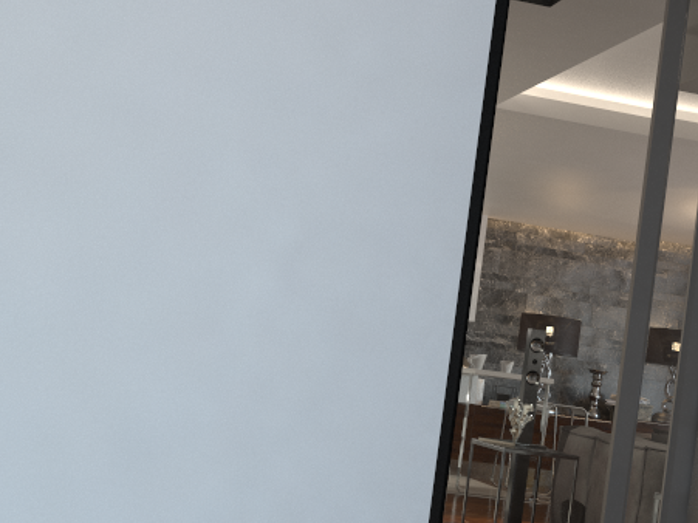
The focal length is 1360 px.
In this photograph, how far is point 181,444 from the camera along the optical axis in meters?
1.86

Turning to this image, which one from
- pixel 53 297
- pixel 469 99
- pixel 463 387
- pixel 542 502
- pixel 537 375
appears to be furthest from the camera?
pixel 463 387

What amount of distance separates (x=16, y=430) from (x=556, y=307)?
12.1 meters

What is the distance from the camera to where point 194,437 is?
1.87 metres

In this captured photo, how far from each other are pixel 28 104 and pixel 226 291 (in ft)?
1.18

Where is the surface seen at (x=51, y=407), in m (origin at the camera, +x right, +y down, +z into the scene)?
(-0.40, 0.20, 1.83)

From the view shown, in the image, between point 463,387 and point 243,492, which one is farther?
point 463,387

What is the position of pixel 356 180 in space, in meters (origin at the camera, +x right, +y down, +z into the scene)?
(0.01, -0.11, 1.93)

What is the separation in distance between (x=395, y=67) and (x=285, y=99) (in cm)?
17

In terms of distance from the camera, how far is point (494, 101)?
6.58ft

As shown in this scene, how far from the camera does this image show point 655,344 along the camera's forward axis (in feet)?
14.4

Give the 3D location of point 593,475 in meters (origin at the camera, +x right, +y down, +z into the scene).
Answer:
(1.37, 1.20, 7.54)

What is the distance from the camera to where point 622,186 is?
1022cm

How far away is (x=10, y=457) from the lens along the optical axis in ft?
5.95

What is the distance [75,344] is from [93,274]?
10 cm

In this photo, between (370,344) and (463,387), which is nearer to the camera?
(370,344)

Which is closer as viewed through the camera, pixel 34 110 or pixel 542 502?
pixel 34 110

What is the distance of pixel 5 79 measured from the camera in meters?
1.84

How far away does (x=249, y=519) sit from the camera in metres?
1.88

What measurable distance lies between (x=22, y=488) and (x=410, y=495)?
0.53 meters

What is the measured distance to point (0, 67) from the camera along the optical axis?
184 centimetres

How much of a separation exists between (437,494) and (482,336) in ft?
37.8

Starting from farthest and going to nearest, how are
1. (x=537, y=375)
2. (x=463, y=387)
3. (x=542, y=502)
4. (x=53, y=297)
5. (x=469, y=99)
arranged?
1. (x=463, y=387)
2. (x=542, y=502)
3. (x=537, y=375)
4. (x=469, y=99)
5. (x=53, y=297)
